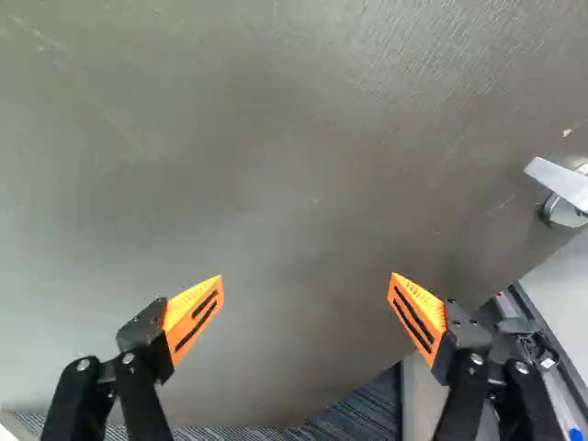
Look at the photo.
the surface at column 102, row 397 camera depth: 98mm
front-most of the surface at column 194, row 327, the surface at column 496, row 394: The surface at column 496, row 394
the surface at column 115, row 379 distance to camera: 99mm
the surface at column 62, row 388 distance to camera: 87mm
the surface at column 152, row 351 observed depth: 106mm
the surface at column 506, row 395 depth (from camera): 99mm
